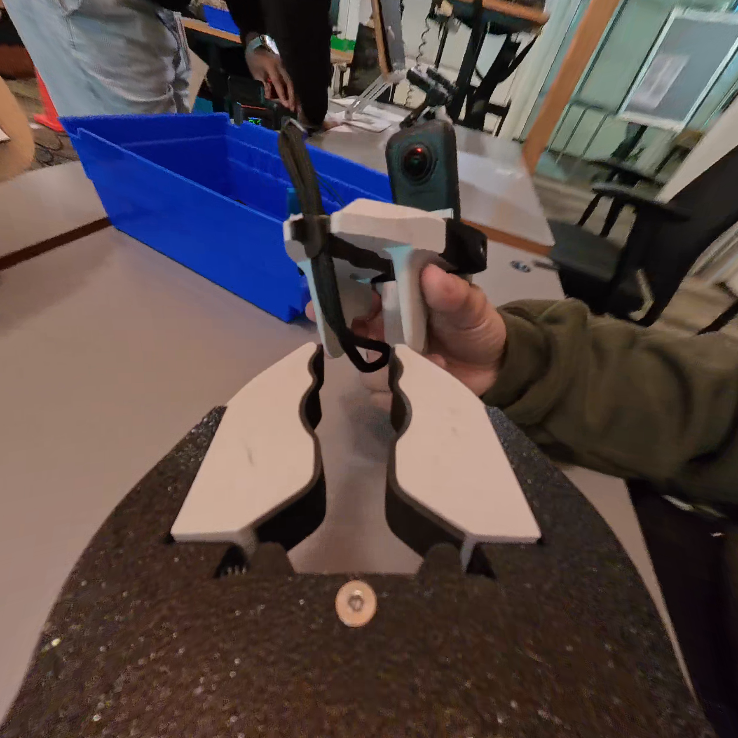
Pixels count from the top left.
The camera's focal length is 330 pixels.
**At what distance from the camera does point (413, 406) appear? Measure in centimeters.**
9.3 cm

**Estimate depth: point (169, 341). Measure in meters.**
0.280 m

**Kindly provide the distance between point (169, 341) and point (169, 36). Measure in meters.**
0.790 m

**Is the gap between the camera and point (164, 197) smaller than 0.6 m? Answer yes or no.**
Yes

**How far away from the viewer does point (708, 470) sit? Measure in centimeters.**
28.3 cm

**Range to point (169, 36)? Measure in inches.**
26.4 in

